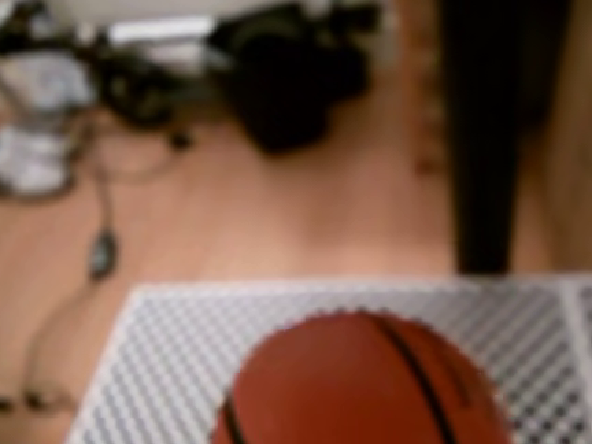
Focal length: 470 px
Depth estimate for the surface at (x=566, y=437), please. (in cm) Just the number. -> 20.5
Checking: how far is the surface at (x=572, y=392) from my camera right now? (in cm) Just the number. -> 21.6
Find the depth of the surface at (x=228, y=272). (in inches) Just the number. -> 37.7
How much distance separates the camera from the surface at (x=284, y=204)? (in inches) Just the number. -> 40.9
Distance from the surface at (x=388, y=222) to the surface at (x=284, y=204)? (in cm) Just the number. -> 23.6
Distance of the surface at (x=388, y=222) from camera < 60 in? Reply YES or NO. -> YES.
